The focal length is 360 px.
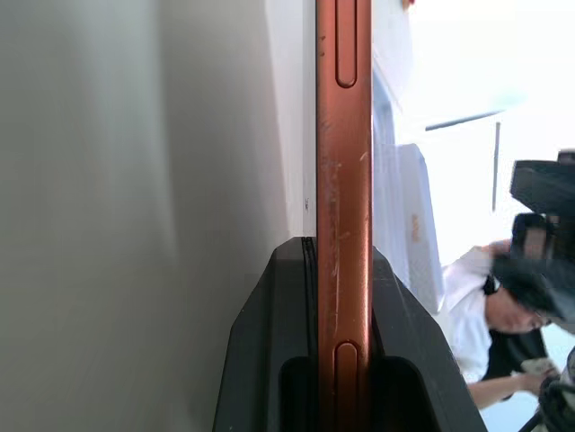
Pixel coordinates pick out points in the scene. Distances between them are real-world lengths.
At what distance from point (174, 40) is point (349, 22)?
0.245ft

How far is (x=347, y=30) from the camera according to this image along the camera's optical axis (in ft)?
0.200

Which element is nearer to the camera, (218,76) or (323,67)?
(323,67)

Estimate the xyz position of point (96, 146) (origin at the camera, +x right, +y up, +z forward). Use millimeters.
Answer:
(-46, 17, 85)

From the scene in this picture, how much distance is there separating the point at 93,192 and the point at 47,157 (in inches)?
0.47

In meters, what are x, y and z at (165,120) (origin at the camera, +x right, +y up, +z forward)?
(-0.037, 0.029, 0.106)

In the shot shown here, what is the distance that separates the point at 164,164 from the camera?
10.2 cm

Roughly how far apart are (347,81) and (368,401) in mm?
54

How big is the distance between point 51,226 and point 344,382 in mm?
67

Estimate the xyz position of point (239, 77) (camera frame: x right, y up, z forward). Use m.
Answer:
(-0.021, 0.060, 0.151)

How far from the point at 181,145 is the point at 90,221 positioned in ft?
0.127

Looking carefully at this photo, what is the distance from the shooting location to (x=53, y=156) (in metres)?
0.077

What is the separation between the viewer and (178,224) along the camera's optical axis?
0.337 ft

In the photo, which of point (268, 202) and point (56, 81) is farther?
point (268, 202)

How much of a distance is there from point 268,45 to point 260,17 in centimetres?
1.3

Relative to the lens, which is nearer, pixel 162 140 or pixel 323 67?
pixel 323 67

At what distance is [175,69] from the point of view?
0.113 metres

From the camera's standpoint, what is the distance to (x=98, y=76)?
0.088 meters

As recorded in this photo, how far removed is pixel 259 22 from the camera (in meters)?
0.173

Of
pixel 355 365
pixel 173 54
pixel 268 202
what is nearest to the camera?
pixel 355 365

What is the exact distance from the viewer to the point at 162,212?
0.098m

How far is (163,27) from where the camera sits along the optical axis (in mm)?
109

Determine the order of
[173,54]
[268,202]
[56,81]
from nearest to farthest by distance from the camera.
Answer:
1. [56,81]
2. [173,54]
3. [268,202]
